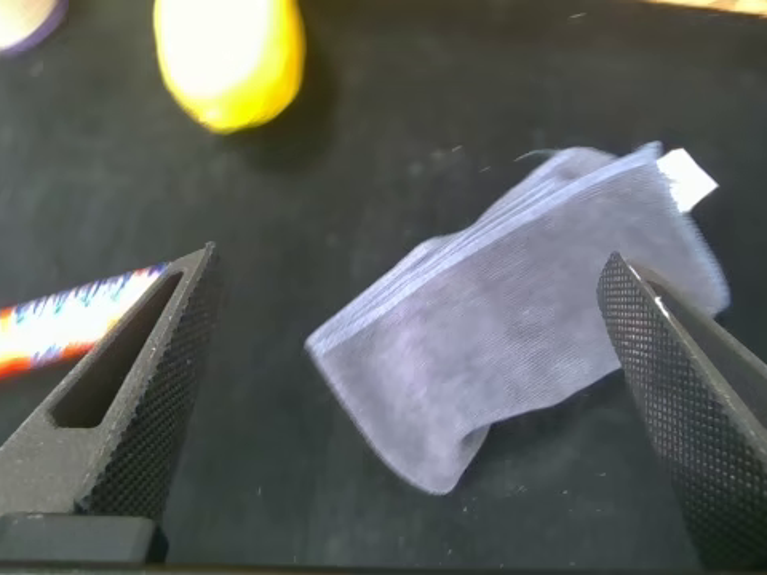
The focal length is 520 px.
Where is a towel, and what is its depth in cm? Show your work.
Position in the image: (465, 344)
Endpoints: (354, 421), (676, 206)
Apparent size = sqrt((676 - 354)**2 + (421 - 206)**2) = 387 px
Actual size ~ 16.3 cm
Distance from the camera = focal length * actual size / apparent size = 520 * 16.3 / 387 = 21.9 cm
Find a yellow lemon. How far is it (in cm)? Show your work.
Position in the image: (227, 40)
Endpoints: (160, 66), (302, 66)
Apparent size = 302 - 160 = 142 px
Actual size ~ 6.2 cm
Distance from the camera = focal length * actual size / apparent size = 520 * 6.2 / 142 = 22.7 cm
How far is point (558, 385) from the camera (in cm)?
20.3
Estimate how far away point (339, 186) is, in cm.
25.4
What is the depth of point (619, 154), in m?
0.241
